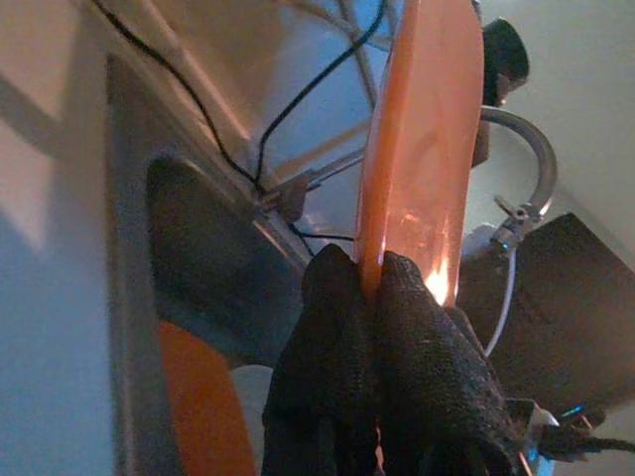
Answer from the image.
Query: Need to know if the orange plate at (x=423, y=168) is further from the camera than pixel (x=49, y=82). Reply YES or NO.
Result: NO
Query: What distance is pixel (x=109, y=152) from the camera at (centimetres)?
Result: The estimated depth of pixel (x=109, y=152) from the camera is 23.1 cm.
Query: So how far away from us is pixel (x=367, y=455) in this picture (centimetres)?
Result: Relative to the camera, pixel (x=367, y=455) sits at a depth of 6.1 cm.
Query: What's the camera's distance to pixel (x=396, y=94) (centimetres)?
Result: In camera coordinates, pixel (x=396, y=94) has a depth of 8.6 cm.
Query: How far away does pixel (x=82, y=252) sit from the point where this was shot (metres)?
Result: The distance between the lens and pixel (x=82, y=252) is 0.177 m.
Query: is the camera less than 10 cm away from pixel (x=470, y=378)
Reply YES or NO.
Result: YES
